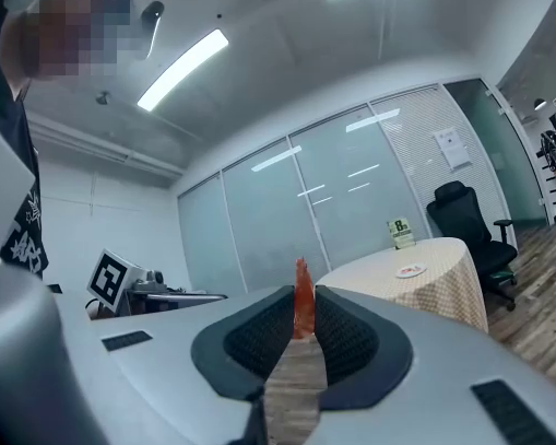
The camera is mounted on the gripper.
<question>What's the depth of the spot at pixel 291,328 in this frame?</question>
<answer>10.5 centimeters</answer>
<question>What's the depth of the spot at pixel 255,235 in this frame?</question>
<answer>204.0 centimeters</answer>
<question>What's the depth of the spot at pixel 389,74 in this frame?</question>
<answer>136.3 centimeters</answer>
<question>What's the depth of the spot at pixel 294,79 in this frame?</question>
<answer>191.6 centimeters</answer>
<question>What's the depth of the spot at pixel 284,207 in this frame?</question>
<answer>189.7 centimeters</answer>
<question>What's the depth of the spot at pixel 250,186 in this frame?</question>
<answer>210.9 centimeters</answer>
